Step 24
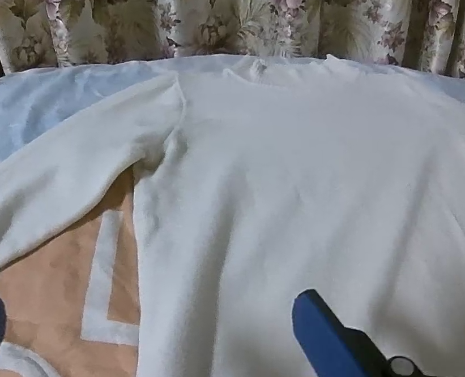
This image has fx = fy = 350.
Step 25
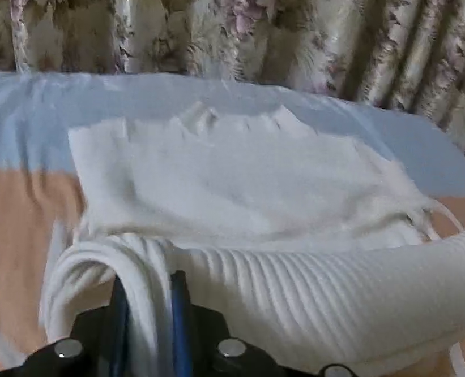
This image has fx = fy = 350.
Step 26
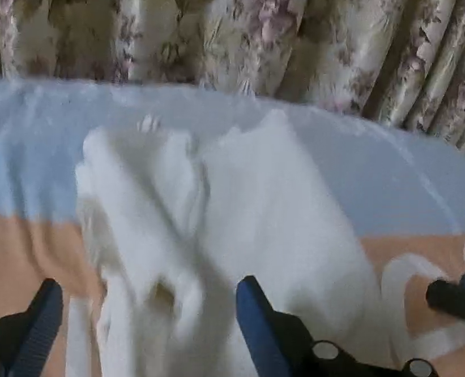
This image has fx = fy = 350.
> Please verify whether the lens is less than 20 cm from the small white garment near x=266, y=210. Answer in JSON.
{"estimate": false}
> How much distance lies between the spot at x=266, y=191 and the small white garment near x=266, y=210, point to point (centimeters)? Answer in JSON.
{"estimate_cm": 1.9}
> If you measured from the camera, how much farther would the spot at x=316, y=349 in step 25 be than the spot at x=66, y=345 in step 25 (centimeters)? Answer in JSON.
{"estimate_cm": 4.5}
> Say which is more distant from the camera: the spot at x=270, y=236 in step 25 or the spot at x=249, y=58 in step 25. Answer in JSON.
{"estimate": "spot at x=249, y=58 in step 25"}
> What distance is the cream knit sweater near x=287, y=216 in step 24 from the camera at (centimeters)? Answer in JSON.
{"estimate_cm": 26.0}
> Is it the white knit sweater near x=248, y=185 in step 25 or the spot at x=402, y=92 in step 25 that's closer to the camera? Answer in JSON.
{"estimate": "white knit sweater near x=248, y=185 in step 25"}
